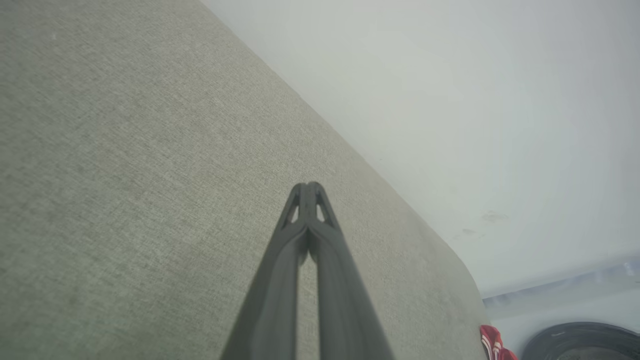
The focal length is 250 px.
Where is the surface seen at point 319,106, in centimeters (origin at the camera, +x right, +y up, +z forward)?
(0.1, 16.7, 63.4)

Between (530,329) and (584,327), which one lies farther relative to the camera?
(530,329)

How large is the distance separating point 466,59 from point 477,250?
2.349 ft

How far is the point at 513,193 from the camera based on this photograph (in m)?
0.73

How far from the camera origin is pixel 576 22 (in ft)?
1.51

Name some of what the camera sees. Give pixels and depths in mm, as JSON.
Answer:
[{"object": "cushion", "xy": [492, 342], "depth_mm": 443}]

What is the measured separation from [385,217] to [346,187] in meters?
0.10

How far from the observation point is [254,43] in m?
0.56

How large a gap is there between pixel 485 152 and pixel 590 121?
24.8 centimetres

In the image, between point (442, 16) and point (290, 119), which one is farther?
point (442, 16)

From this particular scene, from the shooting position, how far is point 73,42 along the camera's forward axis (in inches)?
6.82

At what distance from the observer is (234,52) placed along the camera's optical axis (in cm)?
34.1

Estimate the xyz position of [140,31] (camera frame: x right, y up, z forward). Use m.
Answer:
(-0.171, 0.134, 0.228)

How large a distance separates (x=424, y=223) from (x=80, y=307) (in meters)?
0.57

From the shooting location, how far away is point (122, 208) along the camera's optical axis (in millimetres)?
145

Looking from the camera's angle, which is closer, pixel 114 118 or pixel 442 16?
pixel 114 118

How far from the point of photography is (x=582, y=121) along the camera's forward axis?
1.889 feet

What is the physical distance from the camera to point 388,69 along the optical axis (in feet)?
1.85
